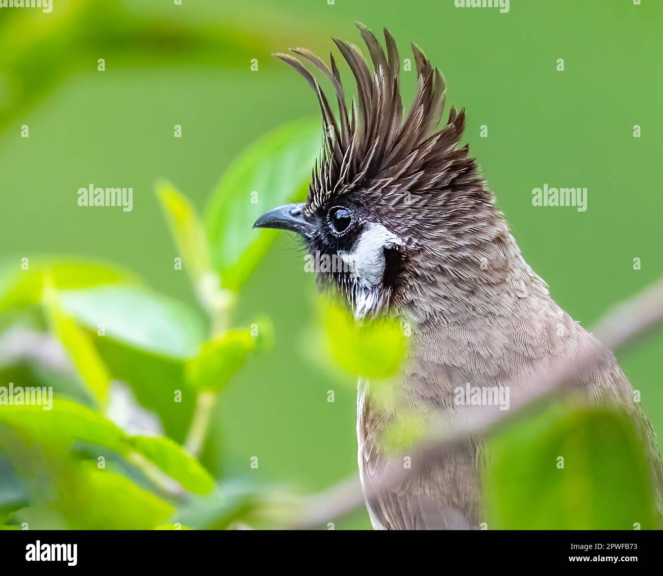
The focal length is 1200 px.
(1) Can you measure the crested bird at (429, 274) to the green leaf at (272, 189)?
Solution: Somewhere around 60 millimetres.
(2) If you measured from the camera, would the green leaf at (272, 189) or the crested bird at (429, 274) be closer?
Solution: Going with the green leaf.
